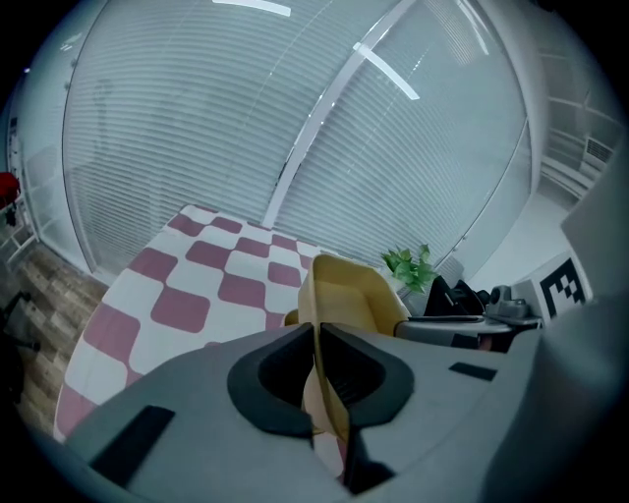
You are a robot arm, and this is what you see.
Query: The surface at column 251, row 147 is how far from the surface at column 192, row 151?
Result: 17.7 cm.
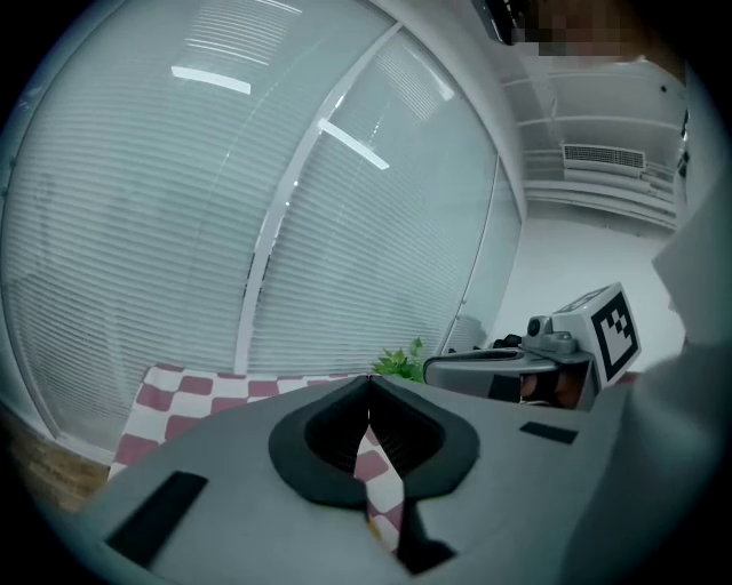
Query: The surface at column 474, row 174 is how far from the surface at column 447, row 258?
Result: 57.7 cm.
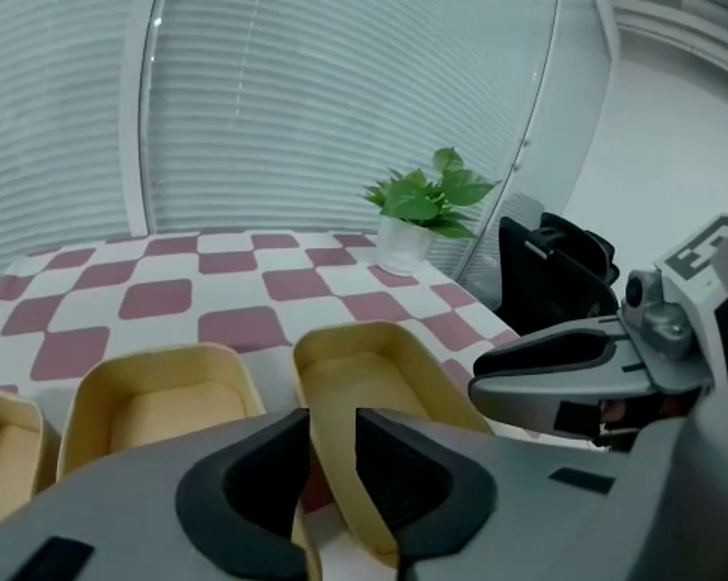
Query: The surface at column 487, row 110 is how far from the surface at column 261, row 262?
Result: 76.0 cm.
